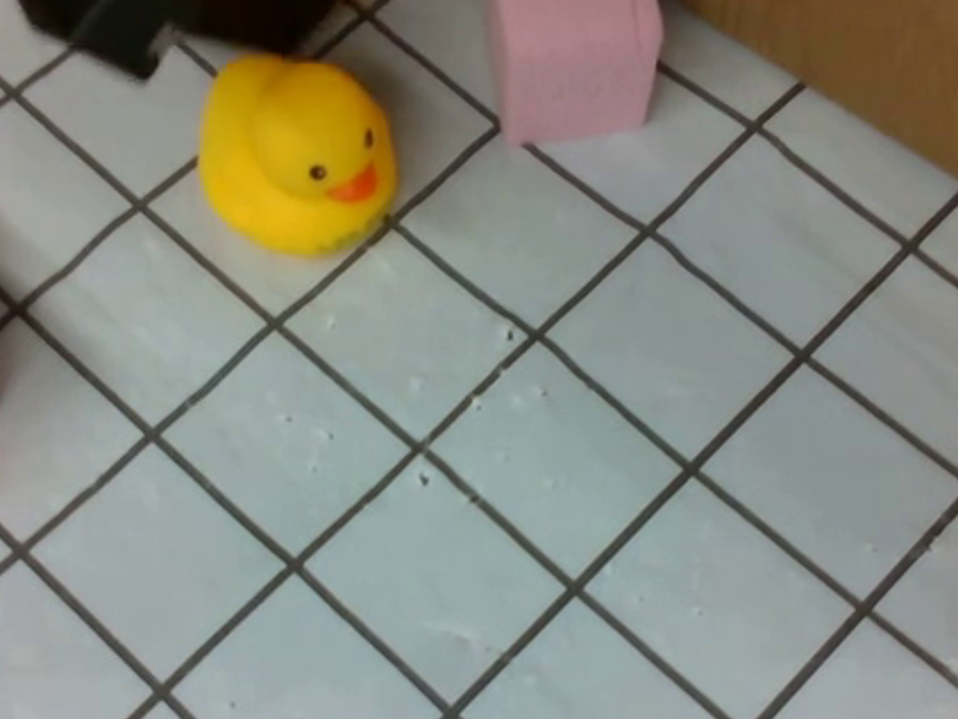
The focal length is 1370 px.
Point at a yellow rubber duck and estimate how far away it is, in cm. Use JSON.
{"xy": [296, 164], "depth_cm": 30.4}
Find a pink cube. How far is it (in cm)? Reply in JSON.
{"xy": [577, 32], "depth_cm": 31.2}
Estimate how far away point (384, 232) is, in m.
0.336
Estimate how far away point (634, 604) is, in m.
0.301
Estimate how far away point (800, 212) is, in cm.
33.6
